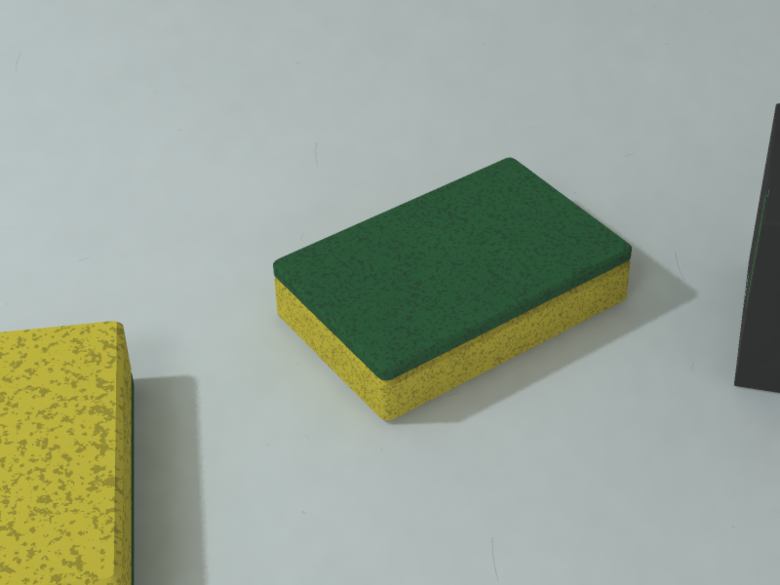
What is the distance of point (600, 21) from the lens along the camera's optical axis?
706 mm

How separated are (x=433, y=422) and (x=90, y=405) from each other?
0.376 ft

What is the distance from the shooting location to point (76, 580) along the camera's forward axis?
422 mm

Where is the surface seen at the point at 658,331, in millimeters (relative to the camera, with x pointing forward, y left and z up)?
(540, -97, -14)

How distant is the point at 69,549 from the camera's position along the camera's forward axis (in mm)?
431

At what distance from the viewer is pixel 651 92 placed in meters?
0.659

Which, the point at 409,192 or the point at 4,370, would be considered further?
the point at 409,192

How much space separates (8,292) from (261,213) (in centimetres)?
10.3

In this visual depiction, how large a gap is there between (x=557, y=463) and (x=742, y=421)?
0.066 metres

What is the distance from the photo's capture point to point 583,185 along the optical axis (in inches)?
23.93

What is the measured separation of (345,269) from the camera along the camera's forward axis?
1.739 ft

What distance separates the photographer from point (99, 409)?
47.4 cm

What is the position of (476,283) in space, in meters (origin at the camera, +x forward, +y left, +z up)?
(0.523, -0.030, 0.003)

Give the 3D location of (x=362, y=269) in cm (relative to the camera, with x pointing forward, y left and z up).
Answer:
(53.0, 1.0, 0.8)

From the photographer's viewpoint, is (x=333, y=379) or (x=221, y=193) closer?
(x=333, y=379)

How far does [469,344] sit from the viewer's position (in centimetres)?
51.0

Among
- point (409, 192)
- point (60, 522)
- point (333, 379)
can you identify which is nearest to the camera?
point (60, 522)

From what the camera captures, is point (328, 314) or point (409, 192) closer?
point (328, 314)

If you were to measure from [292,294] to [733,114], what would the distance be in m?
0.228

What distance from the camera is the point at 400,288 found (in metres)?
0.522

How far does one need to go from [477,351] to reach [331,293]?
2.14 inches

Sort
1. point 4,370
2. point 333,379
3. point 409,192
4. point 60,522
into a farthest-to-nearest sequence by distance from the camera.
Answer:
point 409,192 → point 333,379 → point 4,370 → point 60,522

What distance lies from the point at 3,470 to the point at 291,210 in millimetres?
186
